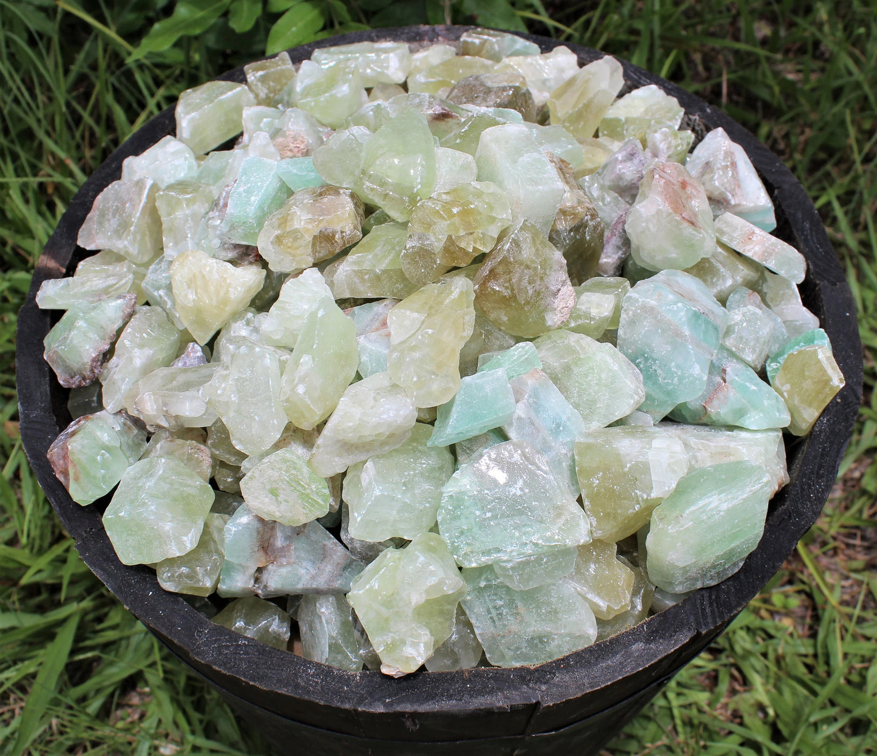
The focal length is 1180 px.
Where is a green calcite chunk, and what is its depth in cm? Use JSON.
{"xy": [508, 507], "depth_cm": 56.2}
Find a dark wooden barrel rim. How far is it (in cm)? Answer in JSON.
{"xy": [459, 689], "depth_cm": 54.0}
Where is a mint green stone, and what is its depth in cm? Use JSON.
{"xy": [707, 526], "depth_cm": 56.5}
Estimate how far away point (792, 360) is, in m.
0.636
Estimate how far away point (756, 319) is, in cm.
64.6
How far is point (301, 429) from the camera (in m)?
0.608
